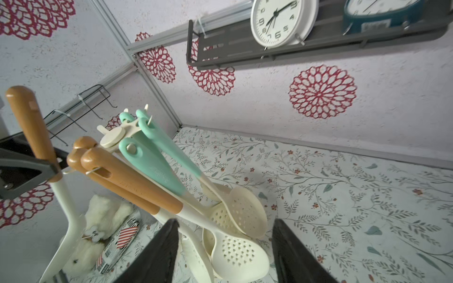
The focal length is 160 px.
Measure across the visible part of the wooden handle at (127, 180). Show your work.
Real span ≈ 12.2 cm
Edges: (85, 152), (174, 213)
Apparent span = √((174 − 85)² + (213 − 152)²) = 108 px
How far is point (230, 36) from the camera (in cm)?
41.7
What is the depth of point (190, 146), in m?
0.79
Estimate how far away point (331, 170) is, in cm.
47.7
